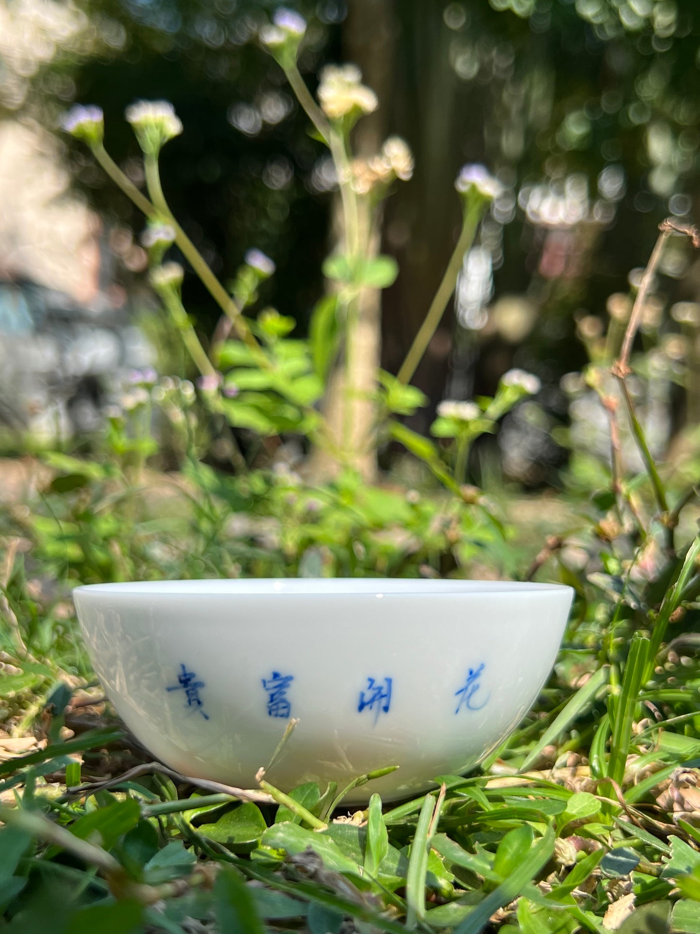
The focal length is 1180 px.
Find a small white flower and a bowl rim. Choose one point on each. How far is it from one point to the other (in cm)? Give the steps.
Small white flower: at (344, 92), depth: about 27.3 cm
Bowl rim: at (319, 588), depth: about 18.8 cm
Offset in the image plane: about 10.6 cm
Depth offset = 27.3 - 18.8 = 8.5 cm
Straight-line distance = sqrt(offset in the image plane^2 + depth offset^2) = sqrt(10.6^2 + 8.5^2) = 13.6 cm
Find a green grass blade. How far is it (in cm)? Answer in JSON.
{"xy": [625, 709], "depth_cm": 16.1}
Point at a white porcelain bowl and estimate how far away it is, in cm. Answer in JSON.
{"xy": [324, 672], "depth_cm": 14.1}
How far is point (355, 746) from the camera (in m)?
0.145
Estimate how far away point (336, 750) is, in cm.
14.5
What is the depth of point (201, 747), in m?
0.147
